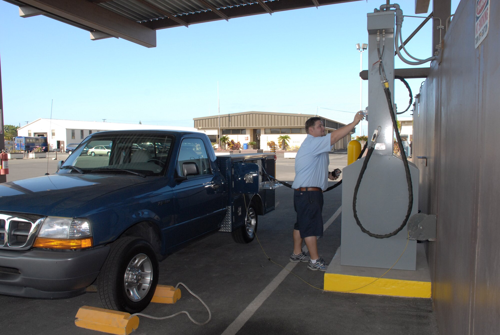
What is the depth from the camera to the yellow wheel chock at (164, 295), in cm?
420.3
